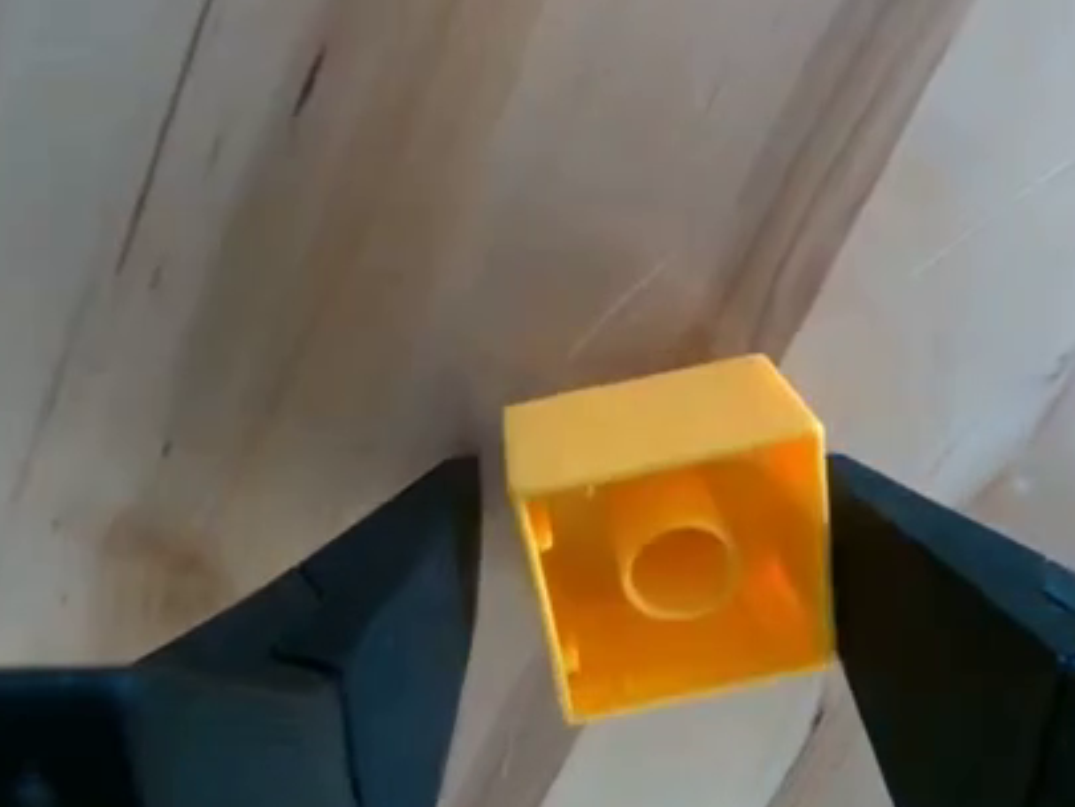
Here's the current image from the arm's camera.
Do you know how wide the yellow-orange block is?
3.1 cm
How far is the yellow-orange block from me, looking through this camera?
8.6 cm
